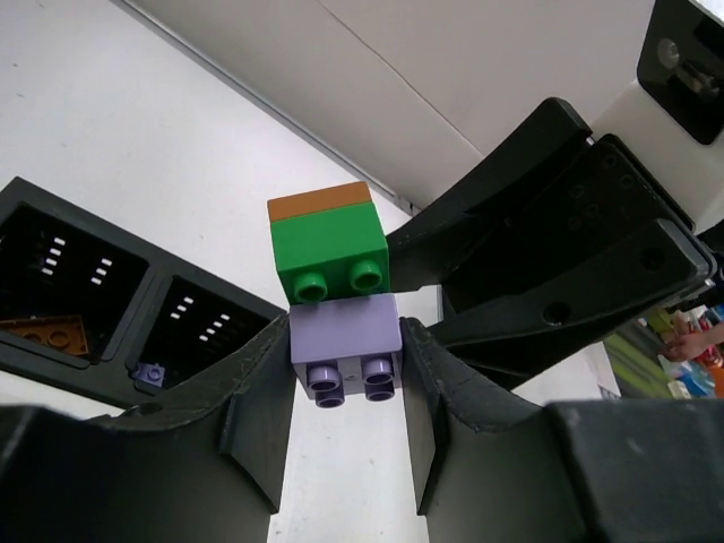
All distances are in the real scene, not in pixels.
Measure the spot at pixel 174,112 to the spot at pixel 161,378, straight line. approx. 0.362 meters
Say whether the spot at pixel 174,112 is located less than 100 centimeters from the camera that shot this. yes
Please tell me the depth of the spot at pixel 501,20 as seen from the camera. approx. 0.644 meters
